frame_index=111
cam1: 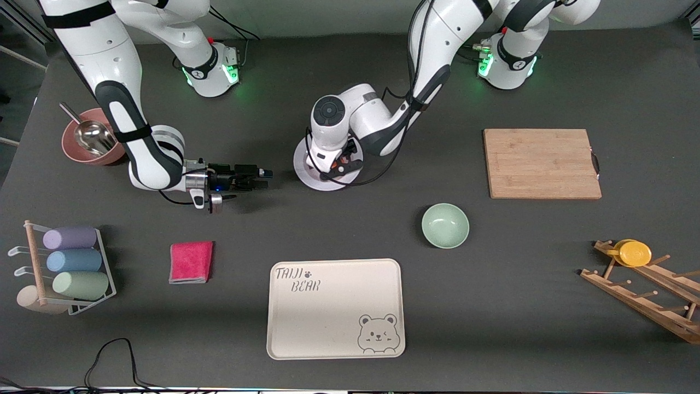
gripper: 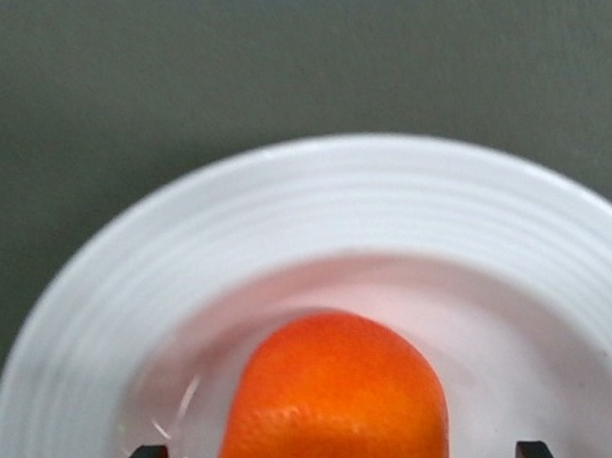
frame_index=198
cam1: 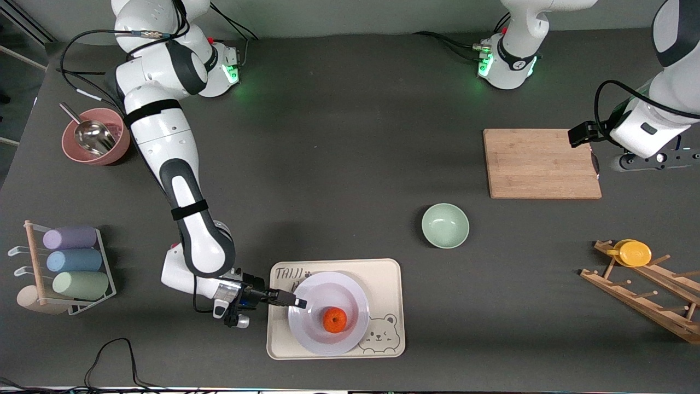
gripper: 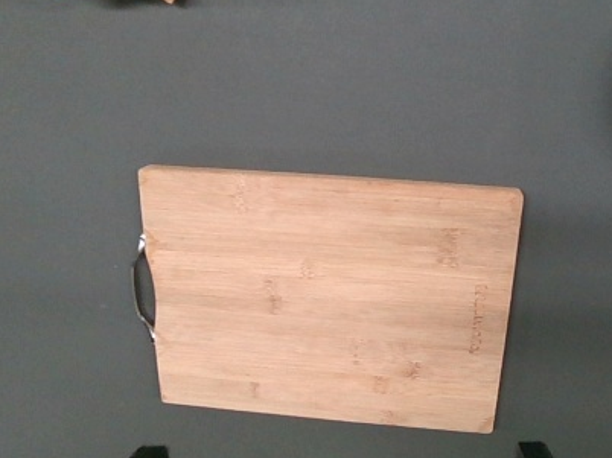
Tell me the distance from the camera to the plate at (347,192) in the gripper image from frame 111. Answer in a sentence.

The plate at (347,192) in the gripper image from frame 111 lies at roughly 154 mm from the camera.

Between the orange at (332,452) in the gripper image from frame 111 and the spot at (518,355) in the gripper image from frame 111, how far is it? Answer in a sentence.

Going straight from the spot at (518,355) in the gripper image from frame 111 to the orange at (332,452) in the gripper image from frame 111 covers 74 mm.

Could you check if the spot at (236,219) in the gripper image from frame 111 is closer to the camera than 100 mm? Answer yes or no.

No.

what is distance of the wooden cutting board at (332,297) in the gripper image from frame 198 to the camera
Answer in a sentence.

The wooden cutting board at (332,297) in the gripper image from frame 198 sits 530 mm from the camera.

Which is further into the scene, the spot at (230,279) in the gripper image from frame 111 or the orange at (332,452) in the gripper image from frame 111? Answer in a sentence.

Out of the spot at (230,279) in the gripper image from frame 111 and the orange at (332,452) in the gripper image from frame 111, the one further from the camera is the spot at (230,279) in the gripper image from frame 111.

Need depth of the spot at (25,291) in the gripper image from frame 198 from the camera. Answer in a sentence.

Relative to the camera, the spot at (25,291) in the gripper image from frame 198 sits at a depth of 608 mm.

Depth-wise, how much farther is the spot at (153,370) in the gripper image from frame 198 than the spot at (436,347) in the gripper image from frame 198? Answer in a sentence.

The additional distance from the camera to the spot at (153,370) in the gripper image from frame 198, beyond the spot at (436,347) in the gripper image from frame 198, is 81 mm.

